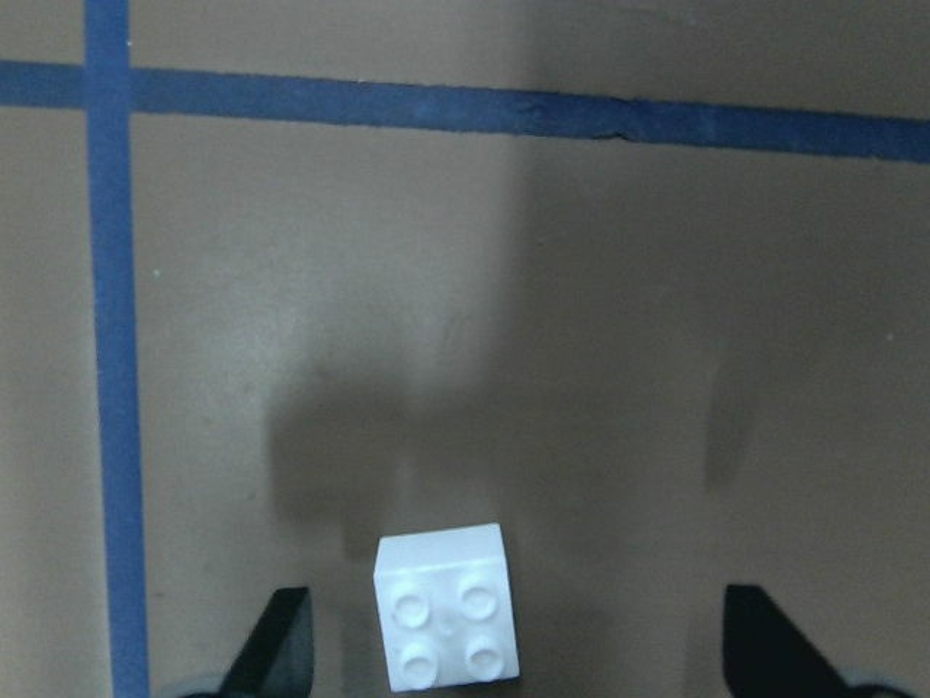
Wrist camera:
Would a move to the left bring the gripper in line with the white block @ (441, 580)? yes
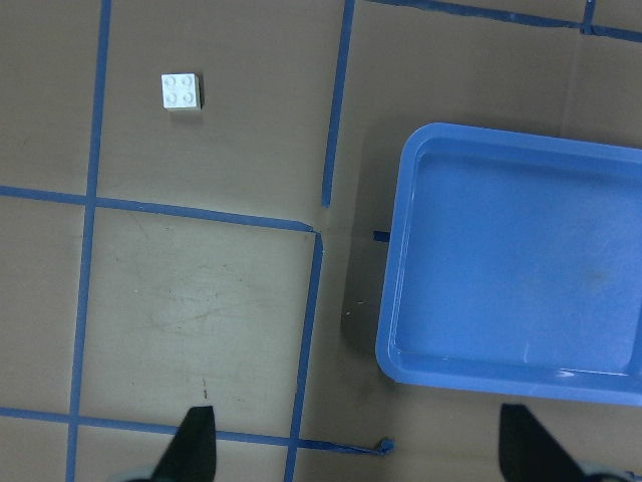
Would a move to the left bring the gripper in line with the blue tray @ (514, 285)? no
